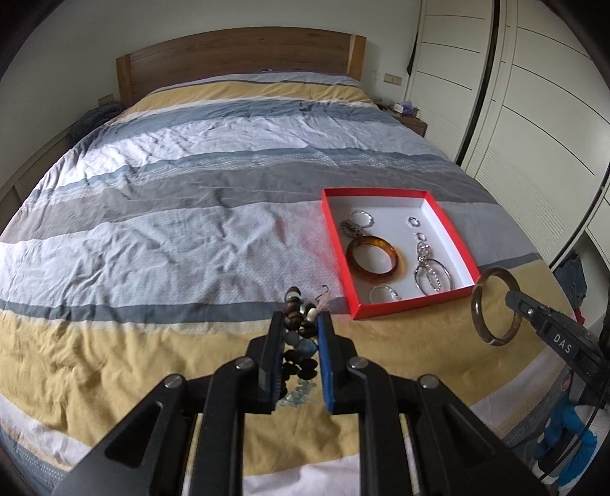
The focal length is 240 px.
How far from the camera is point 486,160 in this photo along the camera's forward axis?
100.5 centimetres

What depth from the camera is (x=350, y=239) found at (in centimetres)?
34.0

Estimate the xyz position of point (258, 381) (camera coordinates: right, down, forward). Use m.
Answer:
(-0.015, 0.043, 0.073)

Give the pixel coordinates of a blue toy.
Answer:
(568, 439)

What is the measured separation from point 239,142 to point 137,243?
0.417 meters

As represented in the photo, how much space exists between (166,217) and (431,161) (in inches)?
28.43

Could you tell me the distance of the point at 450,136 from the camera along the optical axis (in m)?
1.243

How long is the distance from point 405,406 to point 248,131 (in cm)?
76.4

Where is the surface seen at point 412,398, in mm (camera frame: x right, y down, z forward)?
(38, 48, 63)

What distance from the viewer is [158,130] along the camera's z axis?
0.688 metres

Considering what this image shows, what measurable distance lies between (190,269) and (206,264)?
22mm

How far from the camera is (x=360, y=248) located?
33.2cm

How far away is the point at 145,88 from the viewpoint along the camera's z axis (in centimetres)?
108.5

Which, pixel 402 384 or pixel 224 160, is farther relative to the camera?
pixel 224 160

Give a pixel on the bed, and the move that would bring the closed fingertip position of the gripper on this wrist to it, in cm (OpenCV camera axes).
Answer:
[172,198], offset (-24.1, -14.2, 24.7)

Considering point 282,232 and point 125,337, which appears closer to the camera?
point 125,337

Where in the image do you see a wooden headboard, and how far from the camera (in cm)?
(236, 61), 114.8 cm

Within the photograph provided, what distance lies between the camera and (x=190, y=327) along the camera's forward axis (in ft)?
0.770

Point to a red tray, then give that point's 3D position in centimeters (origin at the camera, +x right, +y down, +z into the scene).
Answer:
(454, 233), at (24.7, -3.9, 32.2)

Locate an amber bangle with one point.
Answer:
(373, 260)

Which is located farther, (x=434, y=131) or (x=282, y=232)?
(x=434, y=131)

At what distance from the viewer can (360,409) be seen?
0.209 feet

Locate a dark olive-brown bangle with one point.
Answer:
[496, 305]
